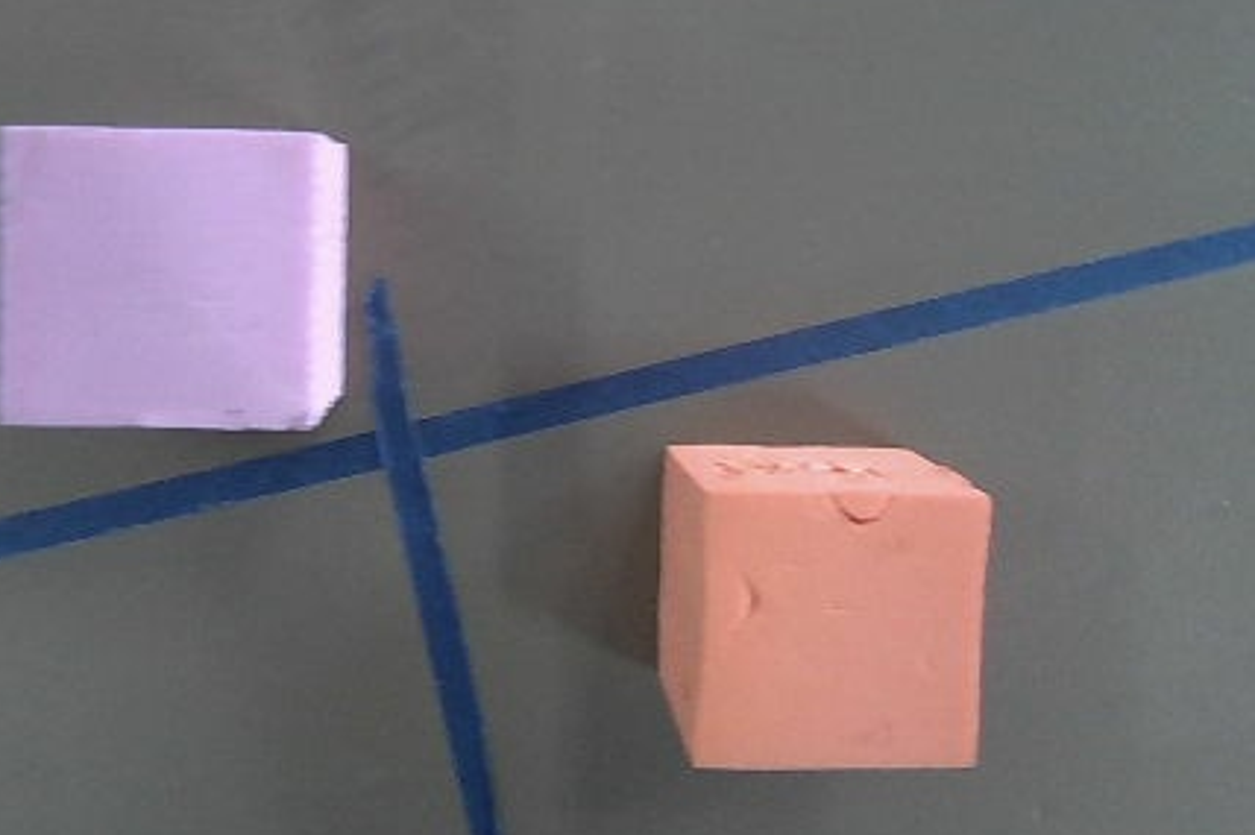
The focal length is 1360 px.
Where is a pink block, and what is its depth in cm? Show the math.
Location: (168, 262)
Edges: (169, 425), (172, 129)
Span in pixels = √((172 - 169)² + (425 - 129)²) = 296 px
Real span ≈ 6.3 cm
Distance from the camera = focal length · real span / span in pixels = 1360 · 6.3 / 296 = 28.9 cm
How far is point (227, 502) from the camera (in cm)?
35.1
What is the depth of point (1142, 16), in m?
0.354
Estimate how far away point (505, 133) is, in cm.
34.9
